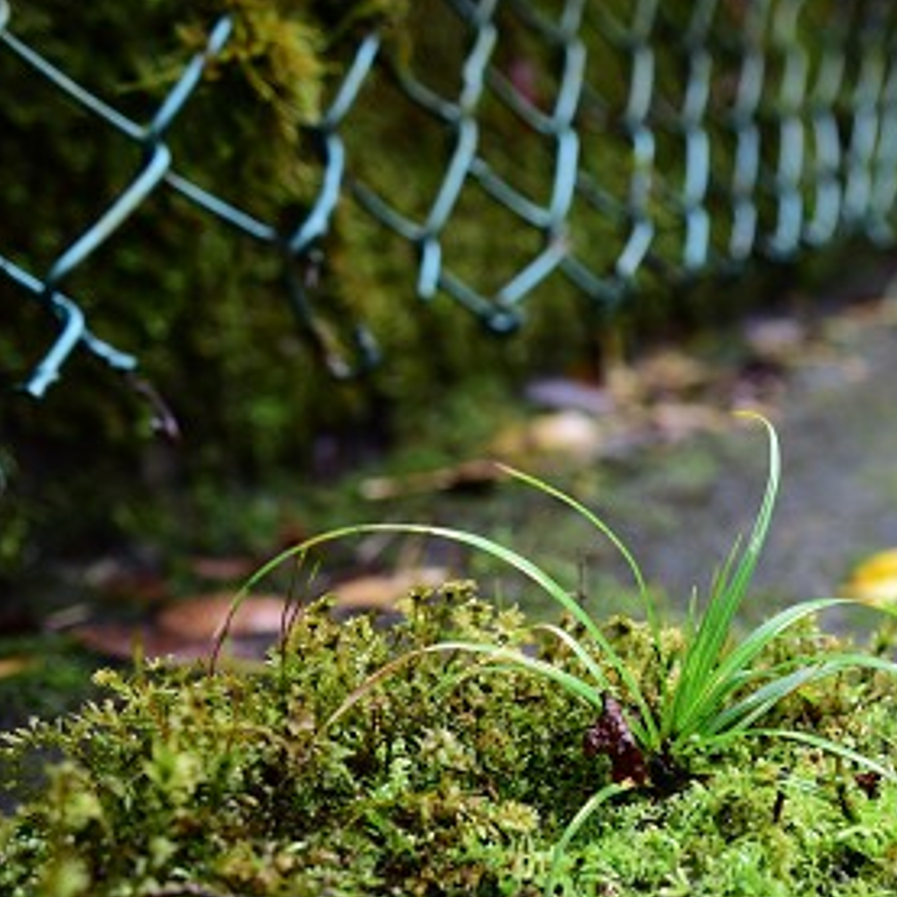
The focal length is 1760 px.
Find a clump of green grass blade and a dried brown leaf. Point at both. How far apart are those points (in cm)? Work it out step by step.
Clump of green grass blade: at (704, 658), depth ≈ 31.6 cm
Dried brown leaf: at (432, 480), depth ≈ 50.6 cm
Gap in the image plane ≈ 9.4 cm
Depth gap = 50.6 − 31.6 = 19.0 cm
Total distance = √(gap in the image plane² + depth gap²) = √(9.4² + 19.0²) = 21.2 cm
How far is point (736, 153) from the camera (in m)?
0.70
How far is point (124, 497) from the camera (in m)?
0.46
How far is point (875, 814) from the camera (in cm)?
30.6
